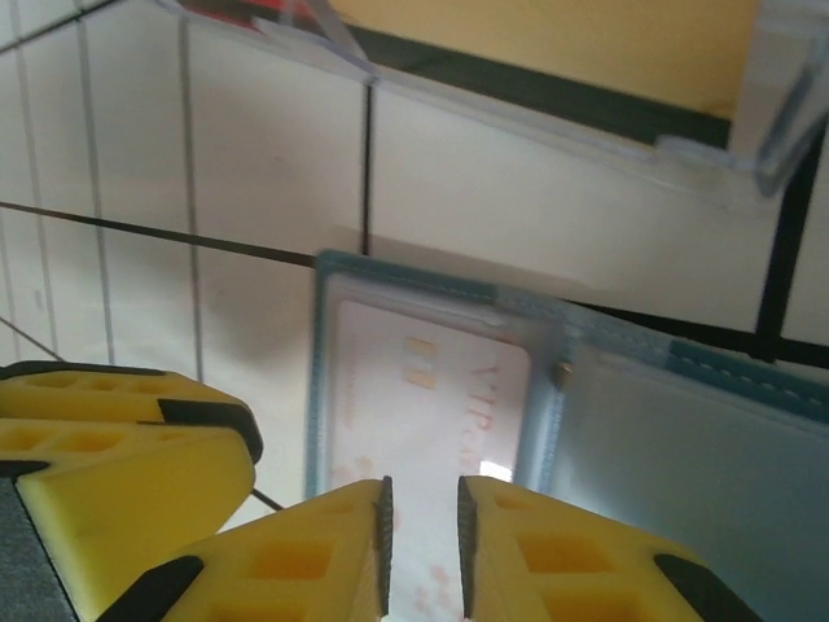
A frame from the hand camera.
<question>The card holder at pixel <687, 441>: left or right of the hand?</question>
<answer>right</answer>
